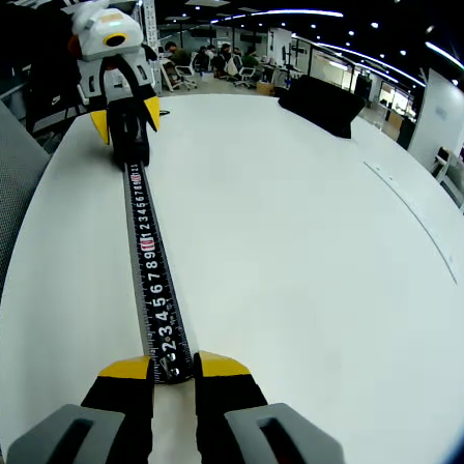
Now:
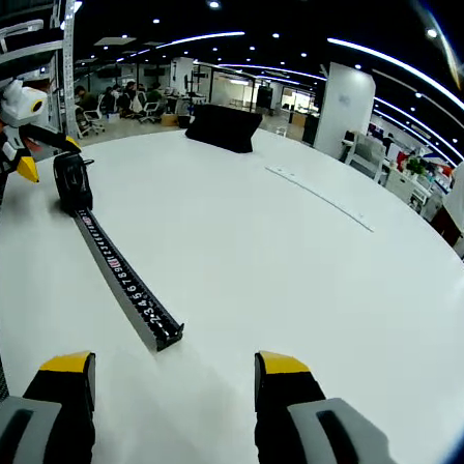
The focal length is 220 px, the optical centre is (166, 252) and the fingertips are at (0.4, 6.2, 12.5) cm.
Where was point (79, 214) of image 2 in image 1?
[128, 169]
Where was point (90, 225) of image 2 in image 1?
[138, 184]
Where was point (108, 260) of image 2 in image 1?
[141, 238]
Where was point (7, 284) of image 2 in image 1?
[29, 240]
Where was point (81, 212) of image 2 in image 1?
[132, 167]
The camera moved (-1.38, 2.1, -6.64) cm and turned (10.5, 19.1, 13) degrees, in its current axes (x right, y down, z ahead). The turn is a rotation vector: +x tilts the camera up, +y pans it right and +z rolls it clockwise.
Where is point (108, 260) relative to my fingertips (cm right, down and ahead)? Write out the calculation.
Match in image 1: (141, 238)
Lens distortion: small
With the camera's turn undone = (141, 238) rotated by (-10.5, -19.1, -13) degrees = (63, 295)
Parallax in x = 63 - 108 = -45 px
Pixels from centre = 63 - 166 = -103 px
Depth = (focal length · move right - pixels from centre · move ahead) / parallax = (220 · (-1.38) - (-103) · (-6.64)) / (-45) = (-303.6 - 683.92) / (-45) = -987.52 / (-45) = 21.9 cm
Right of the camera ≈ -6.0 cm
Down from the camera ≈ 0.9 cm
From the fingertips = (right, down, depth) - fingertips = (-6.0, 0.9, 21.9) - (0.4, 6.2, 12.5) = (-6.4, -5.3, 9.4) cm
Would closing now pinch that exact spot? no
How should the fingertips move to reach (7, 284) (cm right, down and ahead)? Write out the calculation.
Match in image 1: (29, 240)
Lens distortion: too large to triangulate
Estimated depth ≈ 20.9 cm
Right of the camera ≈ -18.8 cm
Down from the camera ≈ 3.8 cm
From the fingertips = (right, down, depth) - fingertips = (-18.8, 3.8, 20.9) - (0.4, 6.2, 12.5) = (-19.2, -2.4, 8.4) cm
Would closing now pinch that exact spot? no
